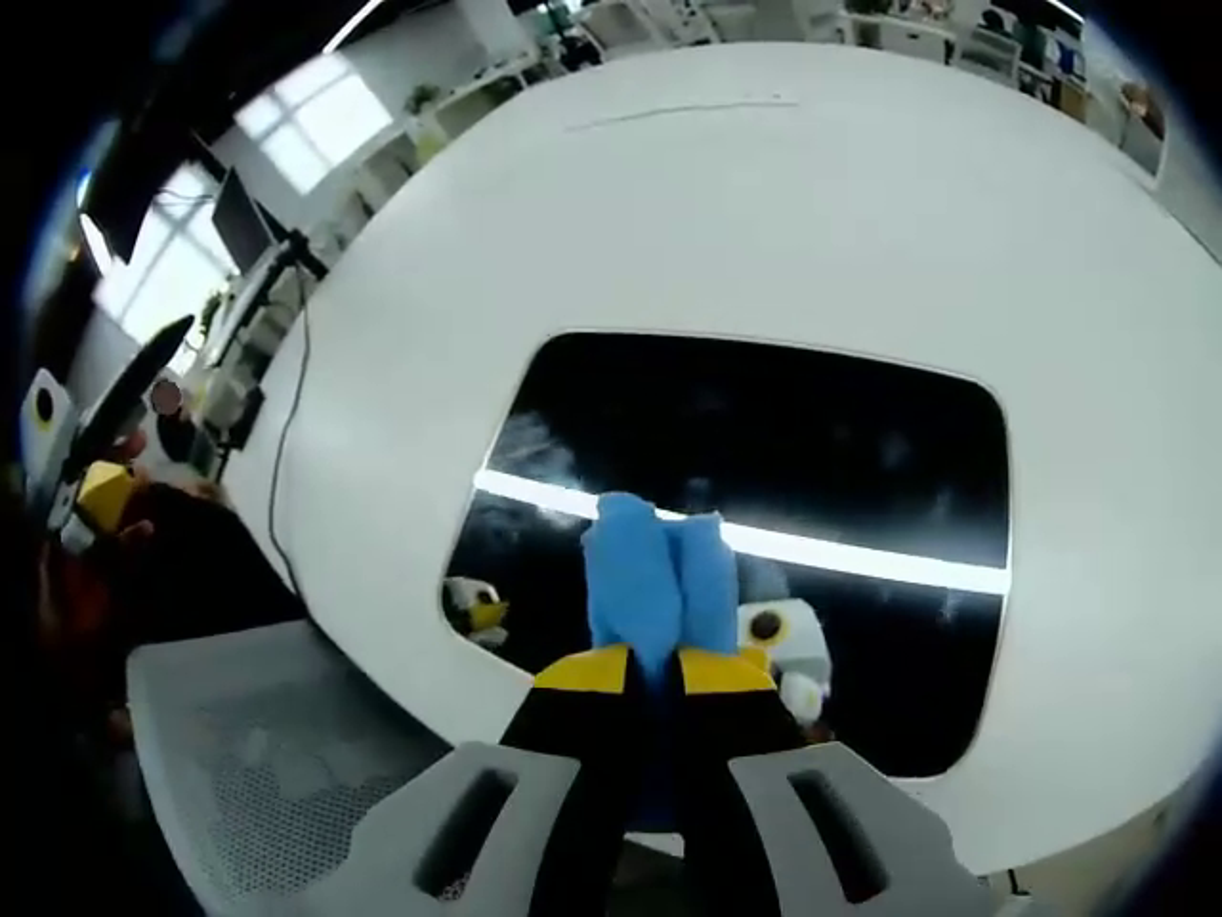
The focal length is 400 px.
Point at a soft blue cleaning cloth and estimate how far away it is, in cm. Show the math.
Location: (659, 577)
Edges: (588, 594), (735, 583)
Apparent span = √((735 - 588)² + (594 - 583)²) = 147 px
Actual span ≈ 4.4 cm
Distance = focal length · actual span / apparent span = 400 · 4.4 / 147 = 12.0 cm
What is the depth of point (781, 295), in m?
0.18
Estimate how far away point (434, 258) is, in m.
0.32
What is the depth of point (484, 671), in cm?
14.9
